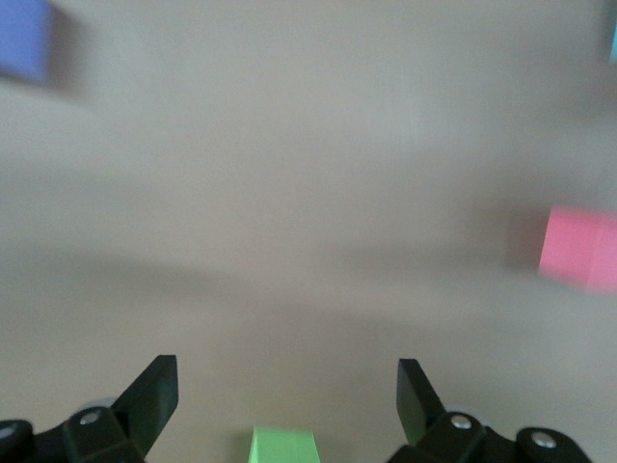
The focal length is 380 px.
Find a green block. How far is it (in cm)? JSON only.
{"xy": [281, 446], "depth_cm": 36.8}
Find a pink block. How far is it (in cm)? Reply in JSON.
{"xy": [579, 250], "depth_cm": 34.1}
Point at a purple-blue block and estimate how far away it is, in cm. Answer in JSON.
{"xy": [24, 18], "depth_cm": 25.9}
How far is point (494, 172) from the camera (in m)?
0.352
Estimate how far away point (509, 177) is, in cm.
35.5
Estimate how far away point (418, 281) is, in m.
0.365
